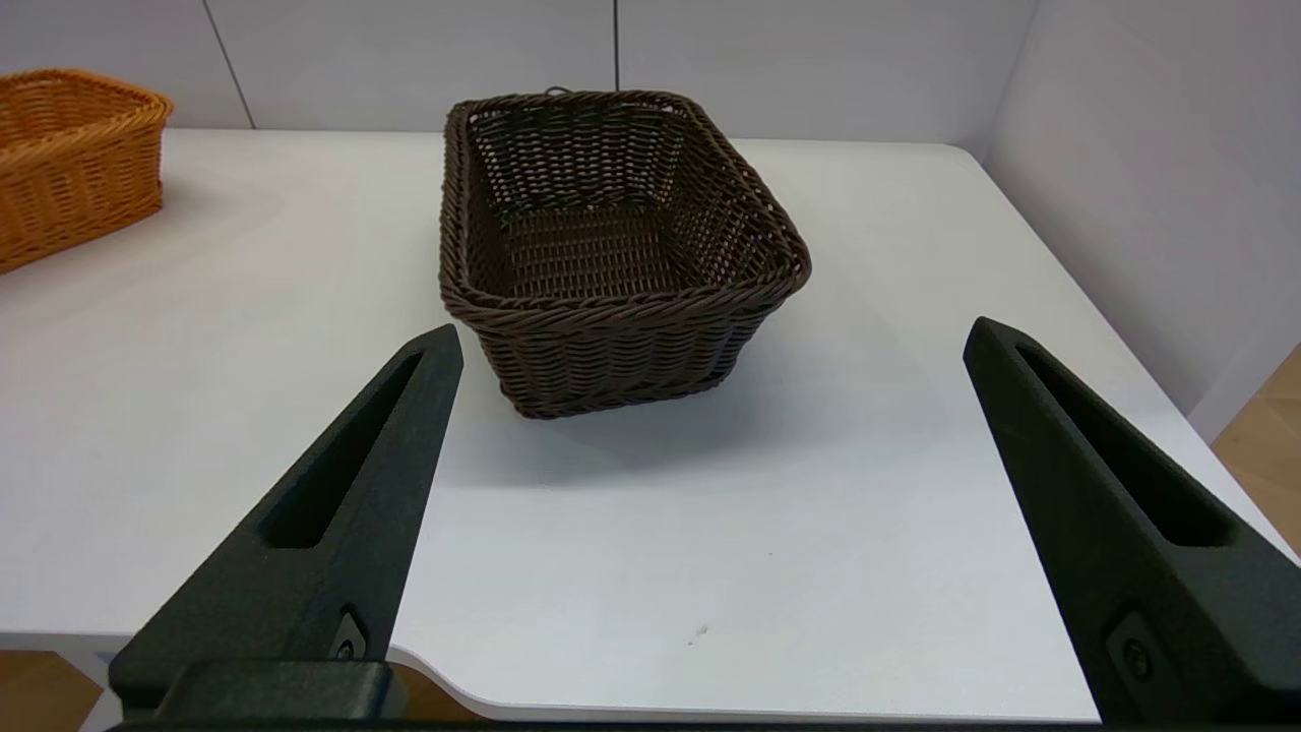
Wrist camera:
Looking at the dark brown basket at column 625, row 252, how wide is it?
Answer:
0.197 m.
